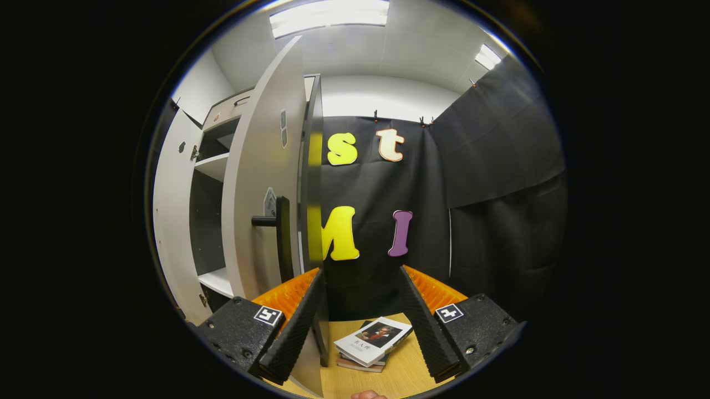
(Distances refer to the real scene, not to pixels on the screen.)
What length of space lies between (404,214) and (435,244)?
0.949 feet

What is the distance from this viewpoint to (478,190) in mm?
668

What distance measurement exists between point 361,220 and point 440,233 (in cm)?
47.5

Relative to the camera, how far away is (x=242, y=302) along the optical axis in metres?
0.068

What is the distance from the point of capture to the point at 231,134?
448 mm

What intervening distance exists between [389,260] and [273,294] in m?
0.817

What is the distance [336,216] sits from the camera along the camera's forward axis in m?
0.821

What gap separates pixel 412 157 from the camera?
880 mm

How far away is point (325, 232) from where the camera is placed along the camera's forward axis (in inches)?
31.92

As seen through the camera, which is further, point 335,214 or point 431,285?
point 335,214

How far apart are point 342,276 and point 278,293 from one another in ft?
2.539

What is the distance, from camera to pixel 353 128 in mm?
843

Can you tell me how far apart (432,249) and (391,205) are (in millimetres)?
379

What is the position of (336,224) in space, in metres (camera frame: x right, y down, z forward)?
(-0.092, 0.062, 0.819)

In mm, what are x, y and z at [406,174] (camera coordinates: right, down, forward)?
(281, -239, 879)

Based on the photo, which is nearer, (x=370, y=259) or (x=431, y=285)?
(x=431, y=285)

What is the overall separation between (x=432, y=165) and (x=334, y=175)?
1.887 feet

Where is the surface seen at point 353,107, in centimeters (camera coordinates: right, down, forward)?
(-1.5, -76.4, 86.3)

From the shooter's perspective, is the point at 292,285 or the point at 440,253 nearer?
the point at 292,285

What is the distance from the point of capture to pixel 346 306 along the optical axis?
805 millimetres

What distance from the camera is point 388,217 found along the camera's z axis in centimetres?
85.3
